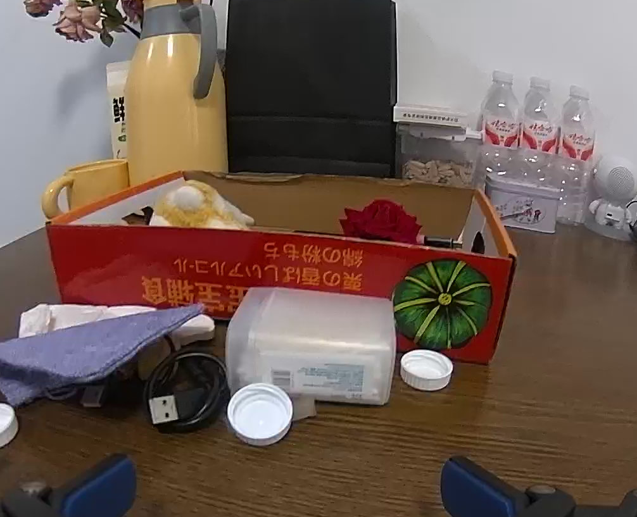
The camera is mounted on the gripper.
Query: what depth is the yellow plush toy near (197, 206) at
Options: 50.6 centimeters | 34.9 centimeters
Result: 34.9 centimeters
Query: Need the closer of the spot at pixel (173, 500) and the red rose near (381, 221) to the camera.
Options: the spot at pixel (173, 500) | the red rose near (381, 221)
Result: the spot at pixel (173, 500)
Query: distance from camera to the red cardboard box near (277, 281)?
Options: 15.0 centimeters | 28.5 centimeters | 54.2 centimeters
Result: 28.5 centimeters
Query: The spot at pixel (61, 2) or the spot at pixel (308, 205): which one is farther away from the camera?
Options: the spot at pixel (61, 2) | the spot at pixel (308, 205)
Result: the spot at pixel (61, 2)
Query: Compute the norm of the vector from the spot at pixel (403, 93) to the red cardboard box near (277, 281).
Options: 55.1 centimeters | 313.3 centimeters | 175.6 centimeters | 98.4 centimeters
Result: 55.1 centimeters
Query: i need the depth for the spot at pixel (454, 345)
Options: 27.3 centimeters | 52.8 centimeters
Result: 27.3 centimeters
